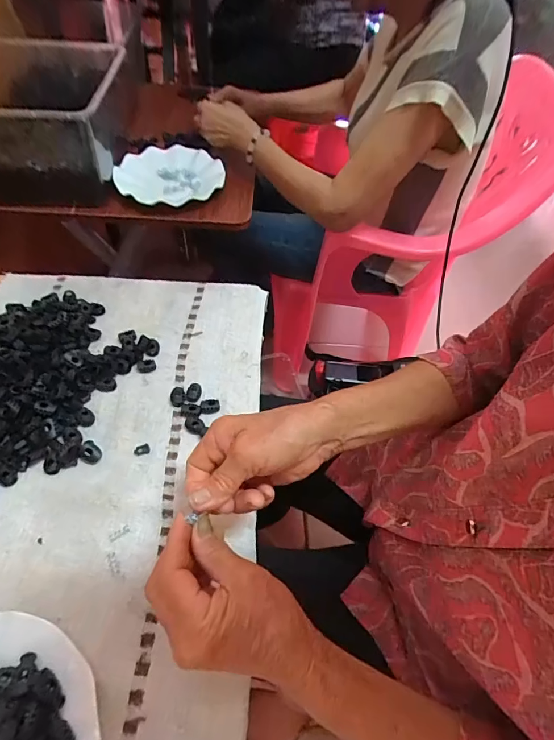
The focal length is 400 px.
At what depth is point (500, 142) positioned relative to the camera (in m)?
0.806

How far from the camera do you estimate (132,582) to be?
1.139 feet

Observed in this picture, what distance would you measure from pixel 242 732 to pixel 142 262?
4.375 ft

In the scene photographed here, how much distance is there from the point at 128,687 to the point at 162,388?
278mm

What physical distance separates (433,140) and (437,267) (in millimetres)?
343

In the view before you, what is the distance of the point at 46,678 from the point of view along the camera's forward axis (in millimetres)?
283

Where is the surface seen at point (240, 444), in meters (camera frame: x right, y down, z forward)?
(-0.028, 0.056, 0.301)

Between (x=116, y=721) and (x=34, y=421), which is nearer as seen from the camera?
(x=116, y=721)

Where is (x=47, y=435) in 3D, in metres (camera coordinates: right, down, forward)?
(-0.237, 0.068, 0.410)

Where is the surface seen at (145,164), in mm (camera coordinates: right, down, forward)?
(-229, -357, 692)

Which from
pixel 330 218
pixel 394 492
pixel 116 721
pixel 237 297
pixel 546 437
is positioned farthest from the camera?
pixel 330 218

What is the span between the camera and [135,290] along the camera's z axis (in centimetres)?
57.8

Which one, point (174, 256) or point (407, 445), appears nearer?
point (407, 445)

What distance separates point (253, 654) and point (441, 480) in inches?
7.29

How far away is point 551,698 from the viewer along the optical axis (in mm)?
220

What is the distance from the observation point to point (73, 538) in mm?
365

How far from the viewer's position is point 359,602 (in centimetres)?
39.5

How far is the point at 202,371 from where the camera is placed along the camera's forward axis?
487 mm

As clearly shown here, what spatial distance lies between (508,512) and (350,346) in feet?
3.146

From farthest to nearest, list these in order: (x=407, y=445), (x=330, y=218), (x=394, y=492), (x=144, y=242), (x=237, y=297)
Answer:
(x=144, y=242), (x=330, y=218), (x=237, y=297), (x=407, y=445), (x=394, y=492)

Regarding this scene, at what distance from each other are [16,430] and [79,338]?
134 mm

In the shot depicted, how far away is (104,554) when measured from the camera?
359 mm

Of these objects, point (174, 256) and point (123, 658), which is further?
point (174, 256)
